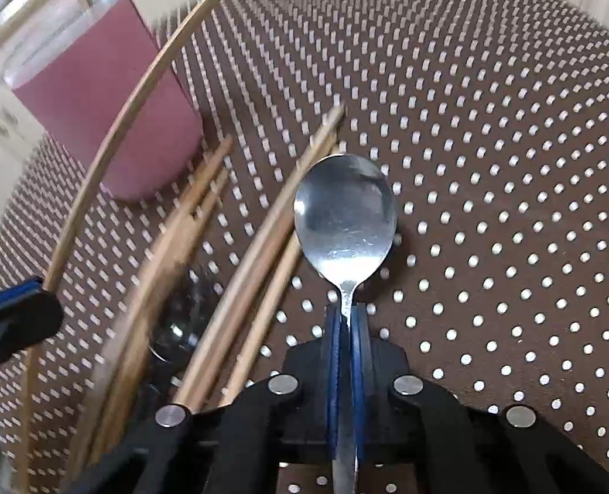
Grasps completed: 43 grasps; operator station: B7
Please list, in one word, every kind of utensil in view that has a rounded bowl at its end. Spoons
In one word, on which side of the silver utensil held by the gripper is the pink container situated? Left
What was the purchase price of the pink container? The price of the pink container cannot be determined from the photo.
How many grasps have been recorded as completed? A total of 43 grasps have been completed.
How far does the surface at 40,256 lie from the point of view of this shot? 24.1 cm or so.
